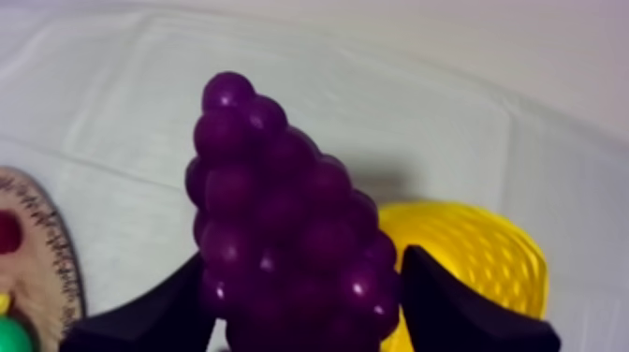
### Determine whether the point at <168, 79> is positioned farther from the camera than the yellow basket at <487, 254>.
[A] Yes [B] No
A

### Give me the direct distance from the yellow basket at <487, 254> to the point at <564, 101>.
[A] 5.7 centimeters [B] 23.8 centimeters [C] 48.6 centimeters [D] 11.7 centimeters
B

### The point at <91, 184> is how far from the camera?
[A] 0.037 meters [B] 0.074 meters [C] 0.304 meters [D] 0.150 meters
C

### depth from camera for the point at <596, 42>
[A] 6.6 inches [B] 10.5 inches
B

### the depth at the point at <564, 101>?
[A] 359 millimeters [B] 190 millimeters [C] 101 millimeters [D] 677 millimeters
A

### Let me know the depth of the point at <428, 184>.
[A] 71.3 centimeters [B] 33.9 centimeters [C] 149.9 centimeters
B

